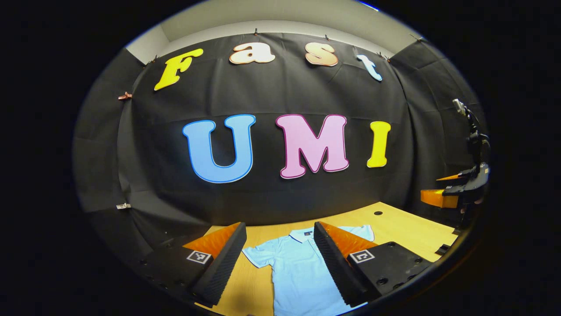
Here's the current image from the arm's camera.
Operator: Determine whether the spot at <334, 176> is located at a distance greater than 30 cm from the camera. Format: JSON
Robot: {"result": true}
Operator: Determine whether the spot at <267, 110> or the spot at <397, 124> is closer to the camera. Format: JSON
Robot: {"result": "spot at <267, 110>"}
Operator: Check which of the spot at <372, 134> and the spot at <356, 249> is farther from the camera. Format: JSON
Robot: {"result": "spot at <372, 134>"}
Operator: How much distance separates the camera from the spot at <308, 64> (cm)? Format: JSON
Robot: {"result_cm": 58.2}
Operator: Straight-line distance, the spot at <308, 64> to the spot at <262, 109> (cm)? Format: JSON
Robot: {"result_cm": 40.5}
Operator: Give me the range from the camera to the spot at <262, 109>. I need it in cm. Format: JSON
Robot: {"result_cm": 57.6}
